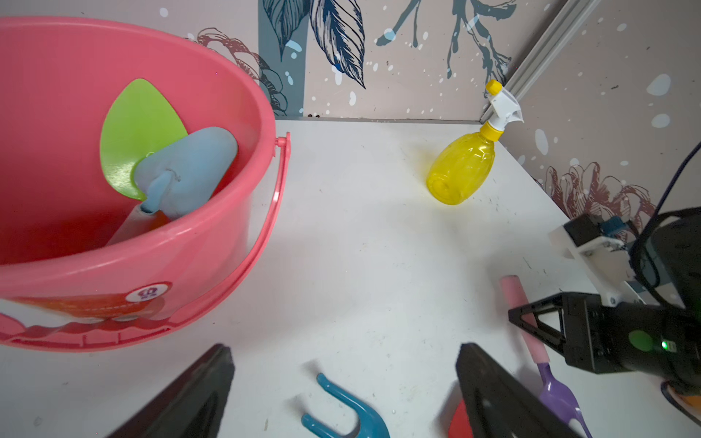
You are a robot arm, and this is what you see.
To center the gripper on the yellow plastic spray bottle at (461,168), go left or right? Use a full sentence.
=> The lateral correction needed for the yellow plastic spray bottle at (461,168) is to the right.
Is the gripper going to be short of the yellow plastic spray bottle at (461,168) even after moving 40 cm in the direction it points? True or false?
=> false
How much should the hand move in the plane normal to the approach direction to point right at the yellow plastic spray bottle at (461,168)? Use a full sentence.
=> In the gripper's own frame, pointing the fingers straight at the yellow plastic spray bottle at (461,168) calls for a shift of 19.1 cm right and 3.2 cm down.
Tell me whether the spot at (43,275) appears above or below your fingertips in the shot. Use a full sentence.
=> In the shot, the spot at (43,275) is above the fingertips.
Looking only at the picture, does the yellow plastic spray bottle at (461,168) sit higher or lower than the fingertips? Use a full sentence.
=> The yellow plastic spray bottle at (461,168) is higher in the picture.
